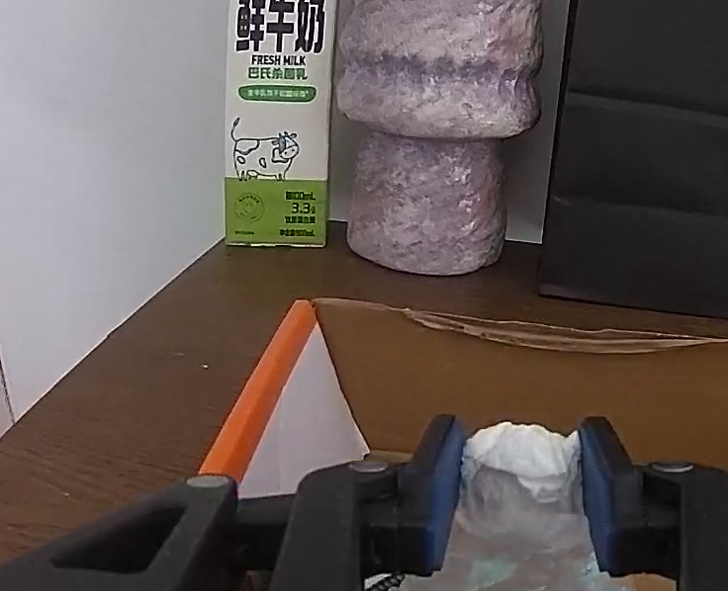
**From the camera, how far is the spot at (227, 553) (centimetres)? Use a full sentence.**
The spot at (227, 553) appears at a camera distance of 9.2 centimetres.

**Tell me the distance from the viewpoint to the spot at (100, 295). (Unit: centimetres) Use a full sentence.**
From where the picture was taken, the spot at (100, 295) is about 70.4 centimetres away.

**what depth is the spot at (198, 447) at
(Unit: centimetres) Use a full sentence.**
In camera coordinates, the spot at (198, 447) has a depth of 30.9 centimetres.

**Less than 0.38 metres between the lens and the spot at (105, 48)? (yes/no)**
no

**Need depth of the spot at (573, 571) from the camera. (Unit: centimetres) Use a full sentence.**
Looking through the camera, the spot at (573, 571) is about 13.3 centimetres away.

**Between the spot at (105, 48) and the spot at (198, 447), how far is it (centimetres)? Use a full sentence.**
The estimated distance from the spot at (105, 48) to the spot at (198, 447) is 43.5 centimetres.

